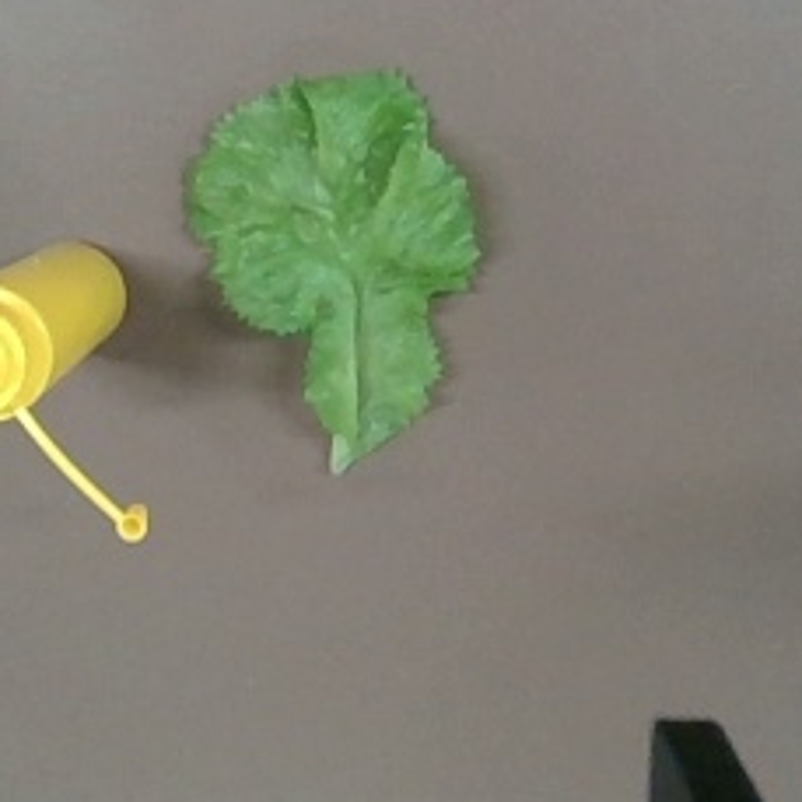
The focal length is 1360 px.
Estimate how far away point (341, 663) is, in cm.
61.3
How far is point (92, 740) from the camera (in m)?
0.622
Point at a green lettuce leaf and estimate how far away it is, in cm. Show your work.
Position in the image: (334, 225)
Endpoints: (269, 94), (429, 398)
Size in the image = √((429 - 269)² + (398 - 94)²) = 344 px
Actual size ≈ 14.6 cm
Depth = focal length · actual size / size in the image = 1360 · 14.6 / 344 = 57.7 cm
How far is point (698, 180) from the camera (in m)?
0.578
